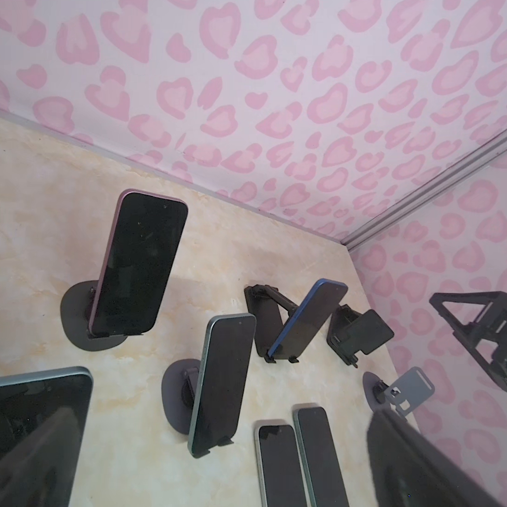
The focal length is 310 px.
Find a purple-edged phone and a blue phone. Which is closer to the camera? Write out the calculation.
Purple-edged phone: pixel (149, 217), depth ≈ 29.1 cm
Blue phone: pixel (325, 296), depth ≈ 44.5 cm
Compare the depths: 29.1 < 44.5
Closer: purple-edged phone
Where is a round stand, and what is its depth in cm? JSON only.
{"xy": [177, 409], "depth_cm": 37.5}
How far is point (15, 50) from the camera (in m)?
0.40
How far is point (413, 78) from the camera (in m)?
0.53
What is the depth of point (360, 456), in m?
0.52
